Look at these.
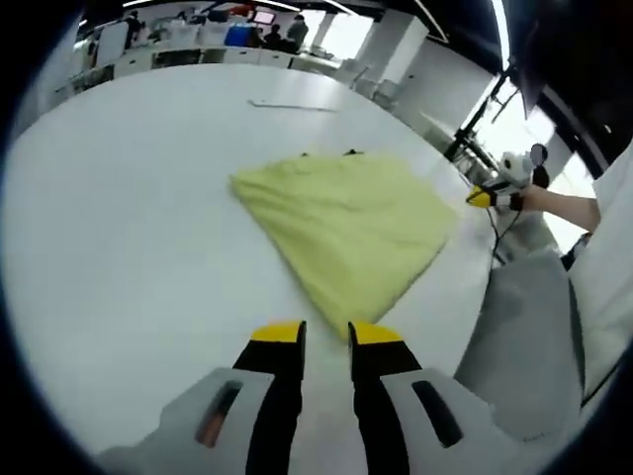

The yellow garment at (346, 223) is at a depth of 22.6 cm.
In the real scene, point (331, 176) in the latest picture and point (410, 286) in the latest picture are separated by 17.6 cm, point to point.
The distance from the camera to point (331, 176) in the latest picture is 28.2 cm.
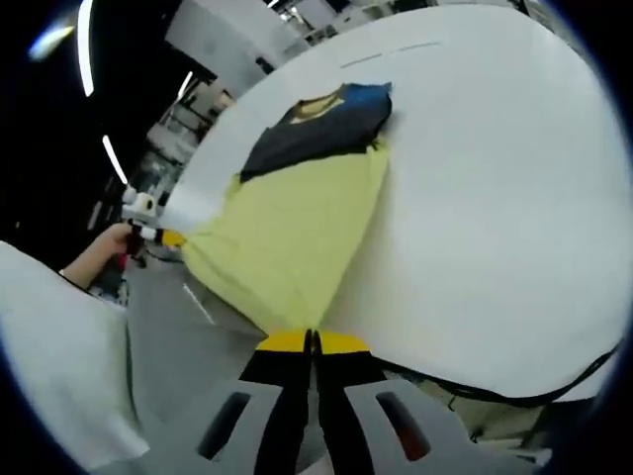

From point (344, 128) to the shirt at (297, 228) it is 15.0 cm.
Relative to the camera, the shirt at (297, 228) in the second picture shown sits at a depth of 21.8 cm.
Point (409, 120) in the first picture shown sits 431.8 cm from the camera.
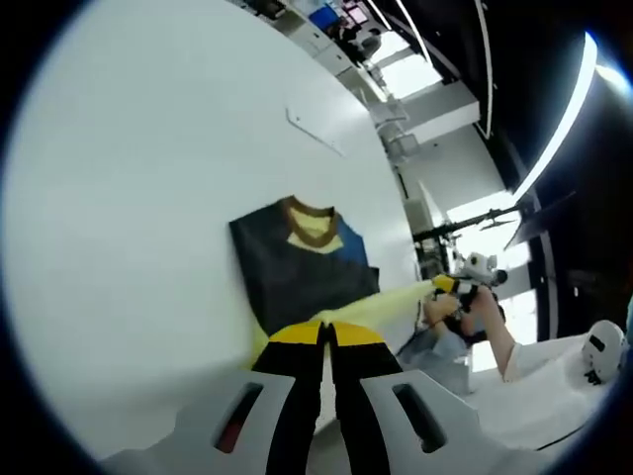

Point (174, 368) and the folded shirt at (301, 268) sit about 21.3 cm from each other.
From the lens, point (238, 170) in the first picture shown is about 23.7 cm away.
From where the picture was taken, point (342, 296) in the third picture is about 34.4 cm away.
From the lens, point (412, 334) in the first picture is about 18.5 cm away.
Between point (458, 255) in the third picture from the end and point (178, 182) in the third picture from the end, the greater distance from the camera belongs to point (458, 255) in the third picture from the end.
